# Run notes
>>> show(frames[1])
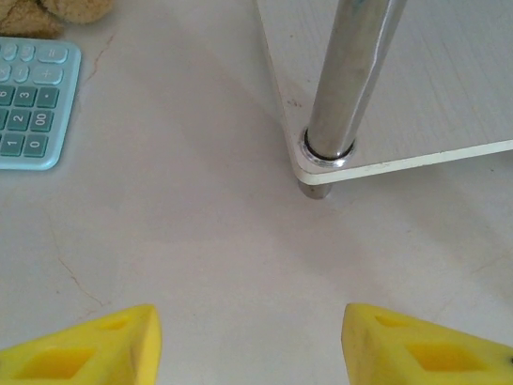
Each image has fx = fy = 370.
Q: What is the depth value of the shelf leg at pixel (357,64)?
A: 14.2 cm
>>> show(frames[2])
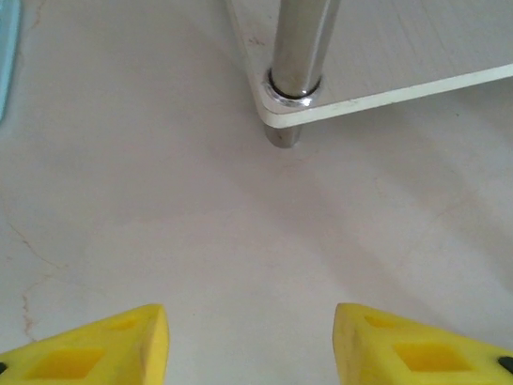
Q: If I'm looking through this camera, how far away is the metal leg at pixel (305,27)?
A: 15.2 cm
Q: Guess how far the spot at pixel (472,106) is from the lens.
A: 26.5 cm
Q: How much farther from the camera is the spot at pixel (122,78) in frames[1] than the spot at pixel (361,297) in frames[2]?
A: 8.0 cm
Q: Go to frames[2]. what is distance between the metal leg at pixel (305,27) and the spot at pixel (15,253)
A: 21.6 cm
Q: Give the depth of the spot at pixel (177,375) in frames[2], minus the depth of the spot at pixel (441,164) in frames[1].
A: -6.0 cm
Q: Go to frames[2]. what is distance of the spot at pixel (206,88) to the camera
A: 26.3 cm
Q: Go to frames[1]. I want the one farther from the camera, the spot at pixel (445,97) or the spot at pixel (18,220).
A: The spot at pixel (18,220)
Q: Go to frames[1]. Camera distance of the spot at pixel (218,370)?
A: 22.6 cm
